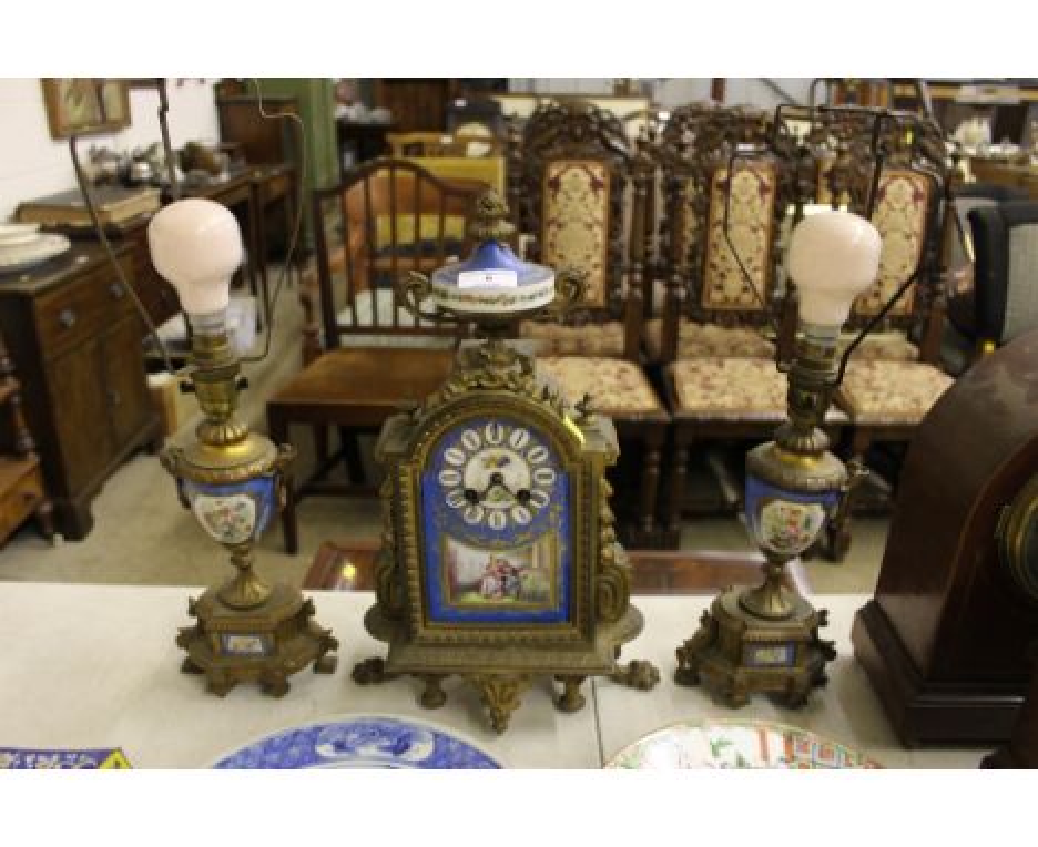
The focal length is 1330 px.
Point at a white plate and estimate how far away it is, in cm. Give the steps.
Position in the image: (737, 748)
Opposite edges: (613, 757), (881, 766)
Span in the image = √((881 - 613)² + (766 - 757)²) = 268 px
Physical span ≈ 17.9 cm
Distance from the camera = focal length · physical span / span in the image = 1330 · 17.9 / 268 = 88.8 cm
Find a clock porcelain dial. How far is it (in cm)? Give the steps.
Position in the image: (495, 524)
Opposite edges: (489, 417), (504, 621)
Span in the image = √((504 - 489)² + (621 - 417)²) = 205 px
Physical span ≈ 13.8 cm
Distance from the camera = focal length · physical span / span in the image = 1330 · 13.8 / 205 = 89.5 cm
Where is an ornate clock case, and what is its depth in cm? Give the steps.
Position in the image: (500, 508)
Opposite edges: (482, 198), (504, 726)
Span in the image = √((504 - 482)² + (726 - 198)²) = 528 px
Physical span ≈ 35.8 cm
Distance from the camera = focal length · physical span / span in the image = 1330 · 35.8 / 528 = 90.2 cm
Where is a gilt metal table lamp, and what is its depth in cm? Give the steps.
Position in the image: (229, 471)
Opposite edges: (189, 200), (269, 692)
Span in the image = √((269 - 189)² + (692 - 200)²) = 498 px
Physical span ≈ 34.2 cm
Distance from the camera = focal length · physical span / span in the image = 1330 · 34.2 / 498 = 91.3 cm
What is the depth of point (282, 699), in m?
0.954
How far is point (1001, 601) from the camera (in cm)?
87.7
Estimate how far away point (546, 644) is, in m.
0.928
